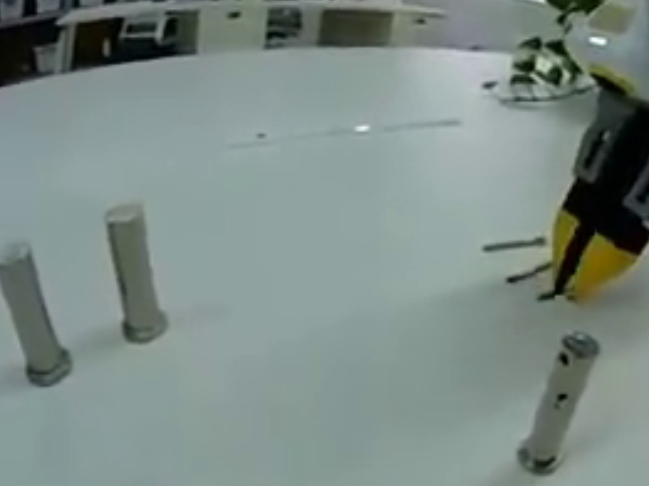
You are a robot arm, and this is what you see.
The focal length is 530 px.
The spot at x=548, y=249 closer than 50 cm to the lens? Yes.
Seen from the camera, which is farther off, the spot at x=615, y=303 or the spot at x=491, y=256? spot at x=491, y=256
What is the depth value of the spot at x=513, y=264 (centimeters)? Leave out the unit. 33.0
nearer the camera? the spot at x=509, y=335 or the spot at x=499, y=45 spot at x=509, y=335
Compute the depth of the spot at x=474, y=192 in camera coordinates. [centimeters] Leave out the unit. 43.7
Please determine how far apart the spot at x=509, y=335 and the spot at x=513, y=264 are. [centimeters] Leave out the unit. 8.0
